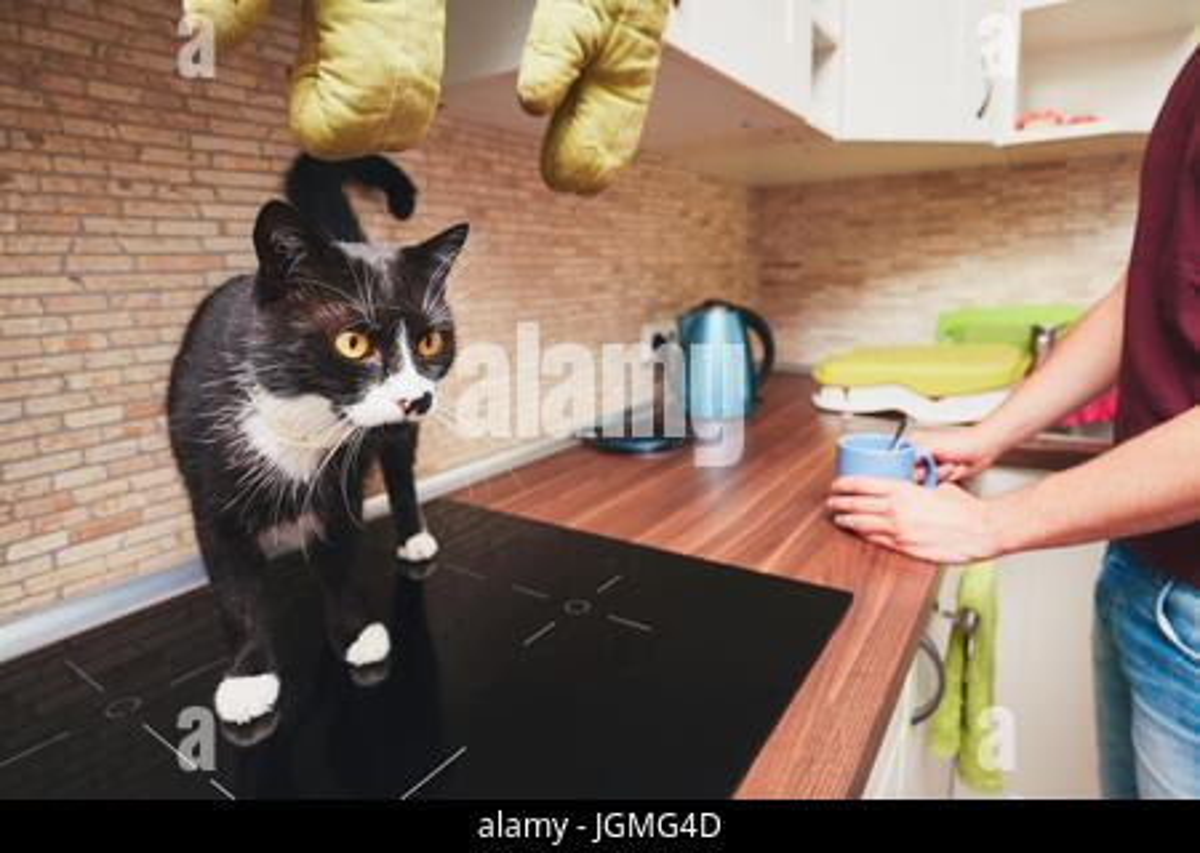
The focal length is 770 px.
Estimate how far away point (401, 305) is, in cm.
55.0
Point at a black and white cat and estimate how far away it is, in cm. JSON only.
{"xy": [308, 409], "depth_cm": 55.4}
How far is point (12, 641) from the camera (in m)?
0.615
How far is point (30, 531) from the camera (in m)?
0.617
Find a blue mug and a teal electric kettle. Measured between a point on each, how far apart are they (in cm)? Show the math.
Blue mug: at (881, 459), depth: about 80.2 cm
Teal electric kettle: at (700, 377), depth: about 112.9 cm
Gap in the image plane: about 18.1 cm
Depth gap = 112.9 - 80.2 = 32.7 cm
Straight-line distance = sqrt(gap in the image plane^2 + depth gap^2) = sqrt(18.1^2 + 32.7^2) = 37.4 cm
